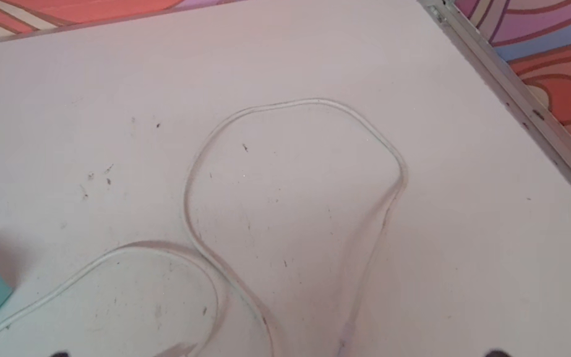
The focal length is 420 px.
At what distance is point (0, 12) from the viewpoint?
398 millimetres

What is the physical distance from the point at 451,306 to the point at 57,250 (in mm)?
235

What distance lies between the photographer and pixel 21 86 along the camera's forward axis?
347 millimetres

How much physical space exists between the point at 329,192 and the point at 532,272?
126mm

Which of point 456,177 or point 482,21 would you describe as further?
point 482,21

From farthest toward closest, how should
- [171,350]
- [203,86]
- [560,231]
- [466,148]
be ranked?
1. [203,86]
2. [466,148]
3. [560,231]
4. [171,350]

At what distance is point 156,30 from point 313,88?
0.546 feet

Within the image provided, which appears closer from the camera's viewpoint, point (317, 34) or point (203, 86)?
point (203, 86)

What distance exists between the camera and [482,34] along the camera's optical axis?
1.408 ft

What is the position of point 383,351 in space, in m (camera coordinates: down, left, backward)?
(0.082, -0.051, -0.224)

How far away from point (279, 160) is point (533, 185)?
17.3 cm

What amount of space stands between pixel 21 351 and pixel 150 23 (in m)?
0.281

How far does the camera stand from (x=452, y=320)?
0.761ft

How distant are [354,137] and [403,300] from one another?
11.6cm

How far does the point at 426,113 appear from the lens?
0.320m

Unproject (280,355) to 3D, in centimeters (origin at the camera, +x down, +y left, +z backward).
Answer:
(8.4, 0.3, -22.4)

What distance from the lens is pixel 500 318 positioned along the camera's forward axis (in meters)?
0.232

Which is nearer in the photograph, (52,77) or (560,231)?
(560,231)

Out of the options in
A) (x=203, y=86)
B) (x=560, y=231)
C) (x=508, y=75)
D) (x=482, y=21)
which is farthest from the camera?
(x=482, y=21)

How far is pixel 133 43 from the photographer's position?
376 millimetres

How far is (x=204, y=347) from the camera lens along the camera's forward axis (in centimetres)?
22.7

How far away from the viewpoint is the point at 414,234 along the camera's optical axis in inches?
10.28

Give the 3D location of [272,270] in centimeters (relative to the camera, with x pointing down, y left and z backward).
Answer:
(4.9, 0.8, -25.1)
